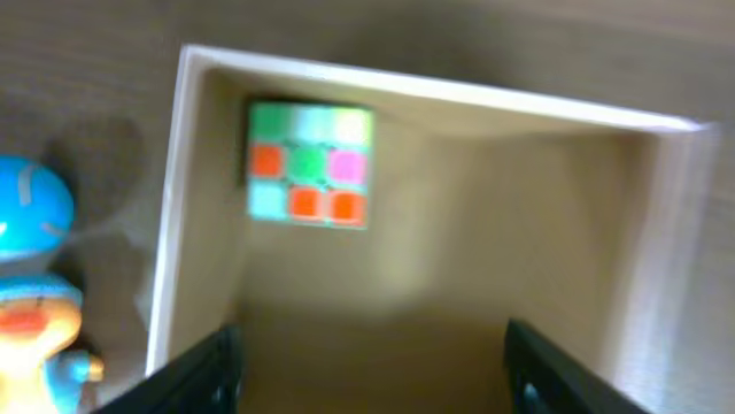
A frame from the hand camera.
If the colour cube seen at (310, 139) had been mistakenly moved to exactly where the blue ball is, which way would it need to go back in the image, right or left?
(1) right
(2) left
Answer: 1
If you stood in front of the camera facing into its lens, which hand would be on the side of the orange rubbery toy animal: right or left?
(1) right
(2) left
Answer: 1
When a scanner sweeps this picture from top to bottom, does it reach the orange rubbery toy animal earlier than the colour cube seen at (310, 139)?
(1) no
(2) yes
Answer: 1
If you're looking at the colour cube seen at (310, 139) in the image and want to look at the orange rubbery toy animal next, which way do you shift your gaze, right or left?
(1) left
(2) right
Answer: 1
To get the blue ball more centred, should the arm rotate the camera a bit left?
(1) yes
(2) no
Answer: 1
